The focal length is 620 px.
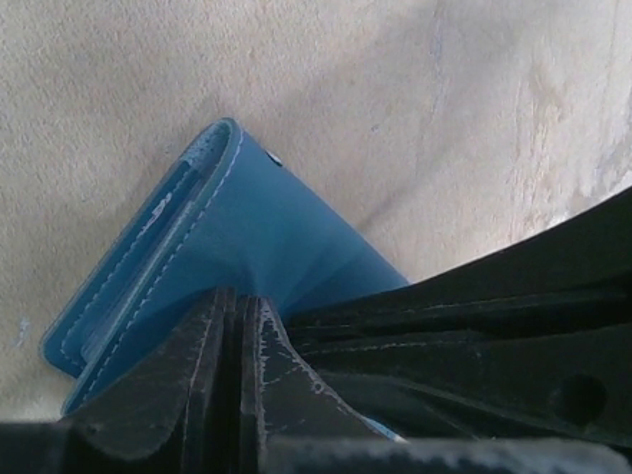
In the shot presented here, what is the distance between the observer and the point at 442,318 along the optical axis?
128 mm

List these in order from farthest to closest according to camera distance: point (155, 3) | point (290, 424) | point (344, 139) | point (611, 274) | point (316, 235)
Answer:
point (344, 139) → point (316, 235) → point (155, 3) → point (611, 274) → point (290, 424)

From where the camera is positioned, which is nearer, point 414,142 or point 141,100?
point 141,100

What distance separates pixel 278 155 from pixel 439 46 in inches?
2.87

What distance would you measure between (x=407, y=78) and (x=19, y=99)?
0.396 feet

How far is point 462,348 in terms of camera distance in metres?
0.12

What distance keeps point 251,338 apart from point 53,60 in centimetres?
7.4

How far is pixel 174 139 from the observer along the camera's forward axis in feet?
0.49

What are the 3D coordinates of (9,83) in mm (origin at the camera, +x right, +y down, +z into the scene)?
(-64, -32, 123)

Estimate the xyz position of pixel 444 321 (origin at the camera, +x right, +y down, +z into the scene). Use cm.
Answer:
(2.6, 1.7, 12.9)

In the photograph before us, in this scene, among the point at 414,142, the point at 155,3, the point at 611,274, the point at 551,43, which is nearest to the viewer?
the point at 611,274

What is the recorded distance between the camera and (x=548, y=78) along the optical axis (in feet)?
0.83

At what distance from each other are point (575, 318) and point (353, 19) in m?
0.11

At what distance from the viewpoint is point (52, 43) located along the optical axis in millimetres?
126

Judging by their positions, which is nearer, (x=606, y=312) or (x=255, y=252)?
(x=606, y=312)

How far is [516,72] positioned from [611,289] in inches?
5.95

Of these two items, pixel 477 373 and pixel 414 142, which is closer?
pixel 477 373

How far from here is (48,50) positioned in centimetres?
12.6

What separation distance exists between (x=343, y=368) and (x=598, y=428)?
0.06 m

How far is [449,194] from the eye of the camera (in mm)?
228

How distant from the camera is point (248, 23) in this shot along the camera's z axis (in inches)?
6.16

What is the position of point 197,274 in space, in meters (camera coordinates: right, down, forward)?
(-0.029, 0.009, 0.146)

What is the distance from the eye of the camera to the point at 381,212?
0.21 m
